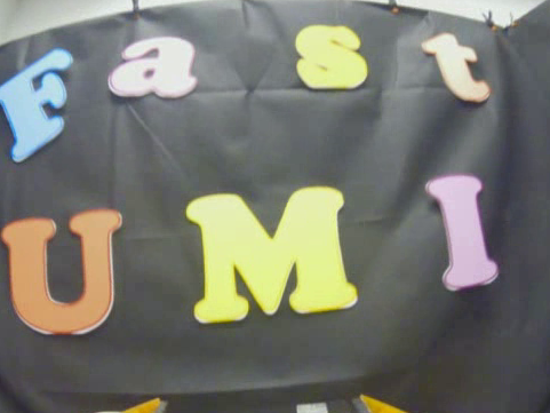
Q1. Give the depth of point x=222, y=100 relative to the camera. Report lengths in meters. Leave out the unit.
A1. 0.879

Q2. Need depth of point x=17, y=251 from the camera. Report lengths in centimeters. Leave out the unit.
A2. 73.4

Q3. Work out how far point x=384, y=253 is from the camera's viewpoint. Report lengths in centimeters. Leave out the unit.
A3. 80.1

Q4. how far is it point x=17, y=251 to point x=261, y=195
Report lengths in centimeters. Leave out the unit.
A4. 61.8

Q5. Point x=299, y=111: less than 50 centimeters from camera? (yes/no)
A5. no

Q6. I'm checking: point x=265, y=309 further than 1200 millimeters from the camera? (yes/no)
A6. no

